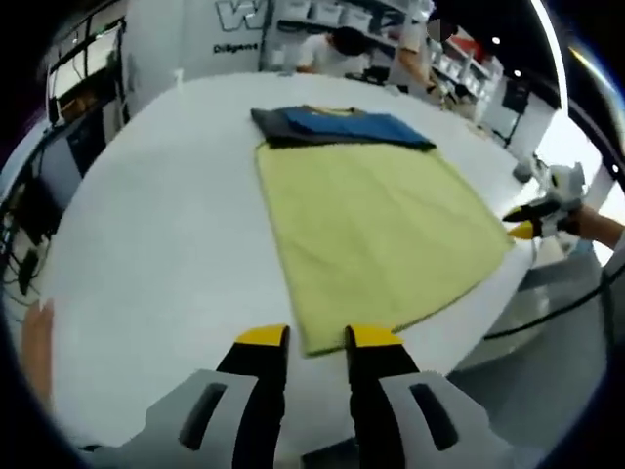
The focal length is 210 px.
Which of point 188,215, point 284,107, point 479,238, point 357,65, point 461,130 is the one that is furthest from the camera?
point 357,65

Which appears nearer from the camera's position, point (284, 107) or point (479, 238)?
point (479, 238)

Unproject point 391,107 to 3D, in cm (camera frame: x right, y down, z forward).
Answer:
(26.1, -44.5, 59.8)

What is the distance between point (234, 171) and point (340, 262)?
0.157 meters

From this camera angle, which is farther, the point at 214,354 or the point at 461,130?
the point at 461,130

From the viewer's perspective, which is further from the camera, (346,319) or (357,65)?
(357,65)

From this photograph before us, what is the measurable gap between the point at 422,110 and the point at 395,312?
3.315ft

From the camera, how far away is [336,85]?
2.331 feet

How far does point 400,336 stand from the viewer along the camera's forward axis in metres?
0.133

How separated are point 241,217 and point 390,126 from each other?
1.238 ft

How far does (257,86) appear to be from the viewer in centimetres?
52.9

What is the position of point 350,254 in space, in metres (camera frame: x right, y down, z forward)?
(0.027, 0.016, 0.170)

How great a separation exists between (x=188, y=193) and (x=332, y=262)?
161 millimetres

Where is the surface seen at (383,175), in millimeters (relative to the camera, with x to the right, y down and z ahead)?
(89, -79, 260)

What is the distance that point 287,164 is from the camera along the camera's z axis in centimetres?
23.6

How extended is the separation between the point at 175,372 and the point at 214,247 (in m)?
0.103

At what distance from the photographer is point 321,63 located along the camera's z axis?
1049 millimetres

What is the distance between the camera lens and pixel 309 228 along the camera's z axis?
0.181 m

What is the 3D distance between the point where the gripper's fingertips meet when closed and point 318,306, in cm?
1.5

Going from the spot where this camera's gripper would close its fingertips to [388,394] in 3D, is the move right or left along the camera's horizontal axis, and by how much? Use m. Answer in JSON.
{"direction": "right", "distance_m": 0.026}

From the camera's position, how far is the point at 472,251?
203mm

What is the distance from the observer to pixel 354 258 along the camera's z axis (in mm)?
169

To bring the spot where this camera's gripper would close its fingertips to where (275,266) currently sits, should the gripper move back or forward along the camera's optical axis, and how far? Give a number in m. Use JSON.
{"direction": "forward", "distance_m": 0.030}

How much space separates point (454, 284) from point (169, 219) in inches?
11.14

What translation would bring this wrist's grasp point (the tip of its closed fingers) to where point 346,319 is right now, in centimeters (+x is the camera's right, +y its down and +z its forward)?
(2.3, 0.8, 1.1)

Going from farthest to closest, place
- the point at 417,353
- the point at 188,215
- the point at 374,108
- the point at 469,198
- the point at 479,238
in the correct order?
the point at 374,108
the point at 469,198
the point at 479,238
the point at 188,215
the point at 417,353

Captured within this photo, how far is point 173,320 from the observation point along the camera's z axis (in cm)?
11.0
